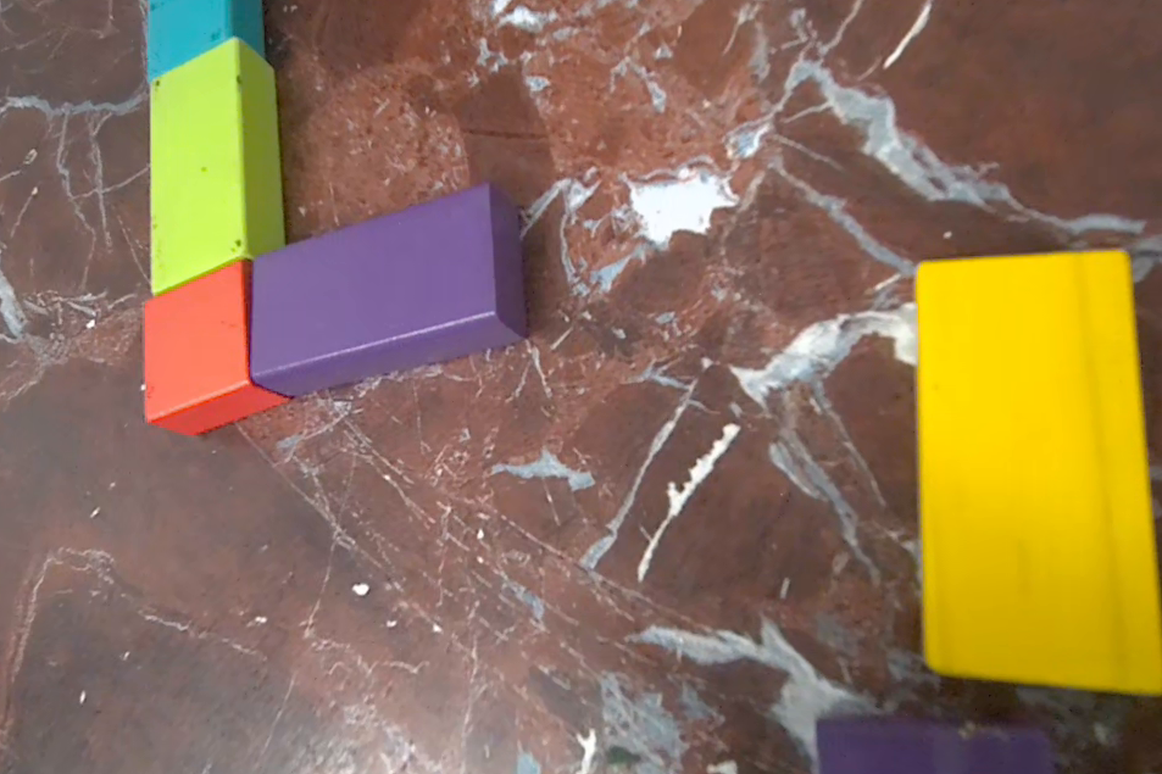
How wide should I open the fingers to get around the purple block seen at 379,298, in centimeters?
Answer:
3.1 centimeters
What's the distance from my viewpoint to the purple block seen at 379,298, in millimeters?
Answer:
172 millimeters
